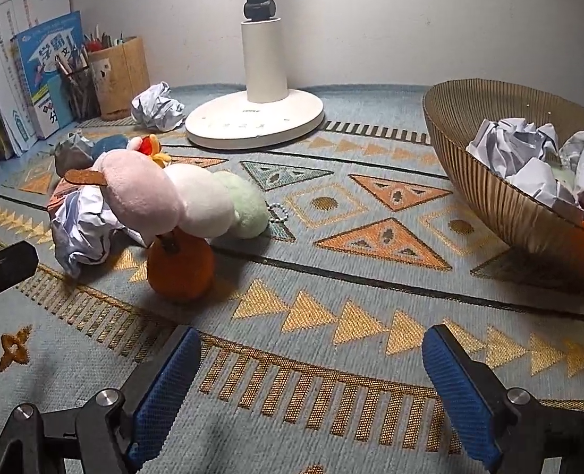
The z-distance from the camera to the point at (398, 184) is 250mm.
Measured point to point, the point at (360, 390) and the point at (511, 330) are 92mm apart.
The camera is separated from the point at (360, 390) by 133mm.
